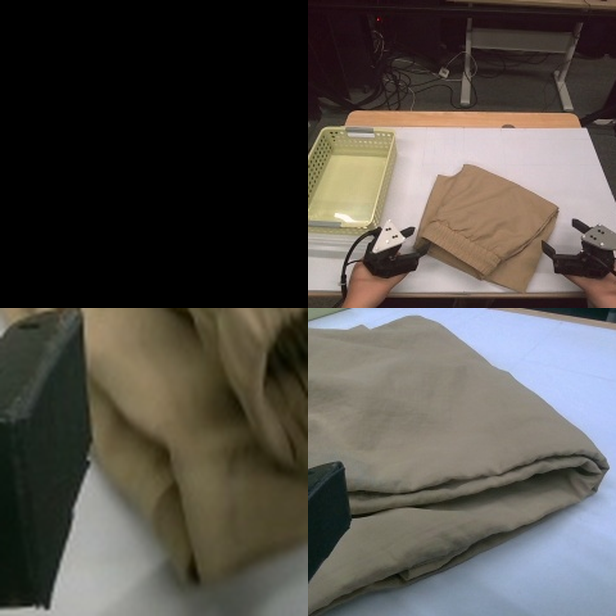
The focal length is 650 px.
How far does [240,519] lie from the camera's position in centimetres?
11.8

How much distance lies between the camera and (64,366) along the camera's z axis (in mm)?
92

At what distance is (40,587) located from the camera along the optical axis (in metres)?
0.084

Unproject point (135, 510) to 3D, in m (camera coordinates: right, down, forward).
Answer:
(-0.003, 0.009, 0.131)

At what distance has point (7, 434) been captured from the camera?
0.075 m

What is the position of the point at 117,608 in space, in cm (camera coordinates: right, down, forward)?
(-0.6, 2.7, 12.6)

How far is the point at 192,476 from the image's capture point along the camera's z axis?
11.8 centimetres

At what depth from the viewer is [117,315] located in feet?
0.452

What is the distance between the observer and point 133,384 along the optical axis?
127 millimetres

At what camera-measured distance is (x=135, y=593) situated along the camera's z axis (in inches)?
5.01

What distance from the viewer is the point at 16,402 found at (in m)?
0.078
